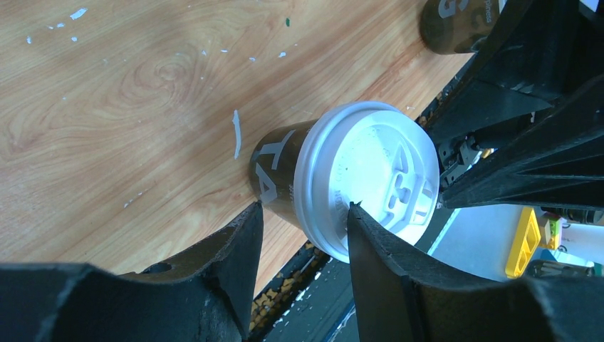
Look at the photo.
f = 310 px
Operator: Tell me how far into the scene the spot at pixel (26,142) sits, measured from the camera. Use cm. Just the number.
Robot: 15.1
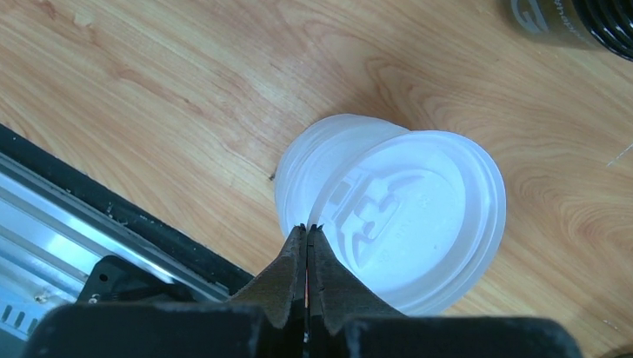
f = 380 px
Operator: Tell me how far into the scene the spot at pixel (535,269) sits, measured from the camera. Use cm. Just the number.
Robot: 26.2
